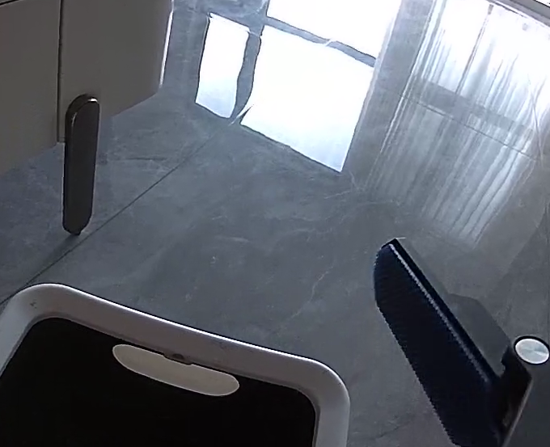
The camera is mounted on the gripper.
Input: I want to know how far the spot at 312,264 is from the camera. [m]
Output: Maybe 0.724 metres.
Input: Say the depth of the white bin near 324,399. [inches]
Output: Somewhere near 10.8 inches.
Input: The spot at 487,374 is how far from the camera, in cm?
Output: I'd say 7.7 centimetres.
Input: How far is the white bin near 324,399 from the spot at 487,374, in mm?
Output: It's about 211 millimetres.
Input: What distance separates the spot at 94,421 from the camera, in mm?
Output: Its depth is about 347 millimetres.
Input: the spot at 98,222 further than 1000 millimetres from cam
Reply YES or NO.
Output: NO
